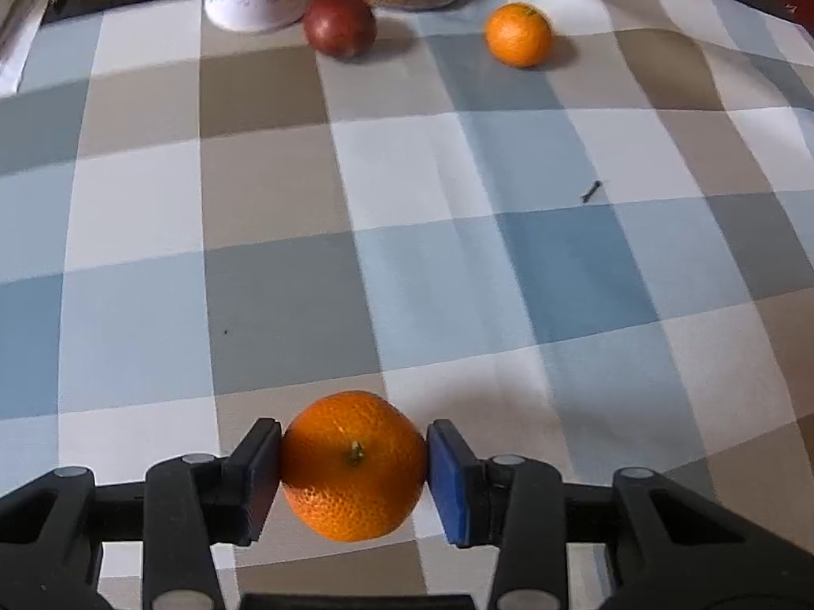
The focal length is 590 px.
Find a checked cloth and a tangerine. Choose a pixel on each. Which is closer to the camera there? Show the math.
Checked cloth: at (198, 233), depth ≈ 24.4 cm
Tangerine: at (351, 456), depth ≈ 13.7 cm
Compare the depths: 13.7 < 24.4
Answer: tangerine
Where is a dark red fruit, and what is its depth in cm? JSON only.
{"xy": [338, 23], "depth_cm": 27.7}
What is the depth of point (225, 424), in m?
0.207
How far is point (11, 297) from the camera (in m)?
0.224
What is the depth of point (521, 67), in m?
0.306
